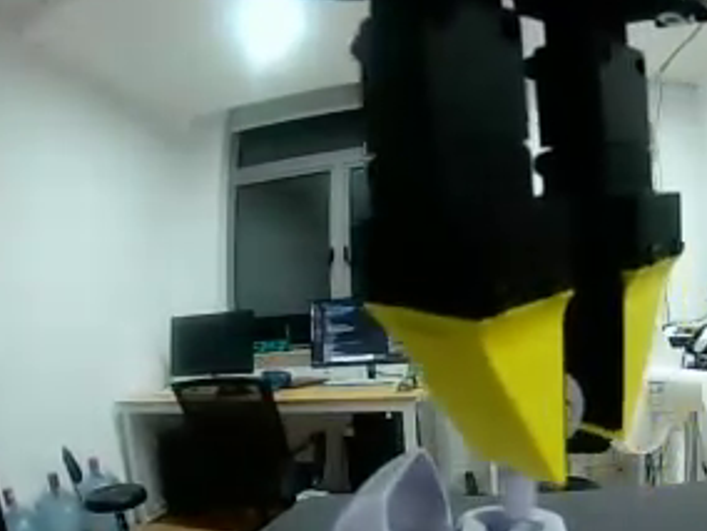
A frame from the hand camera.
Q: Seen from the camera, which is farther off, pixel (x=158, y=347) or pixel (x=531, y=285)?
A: pixel (x=158, y=347)
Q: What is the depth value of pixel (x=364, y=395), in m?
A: 2.21
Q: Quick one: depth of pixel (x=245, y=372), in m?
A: 2.87
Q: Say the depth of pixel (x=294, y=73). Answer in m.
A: 3.04
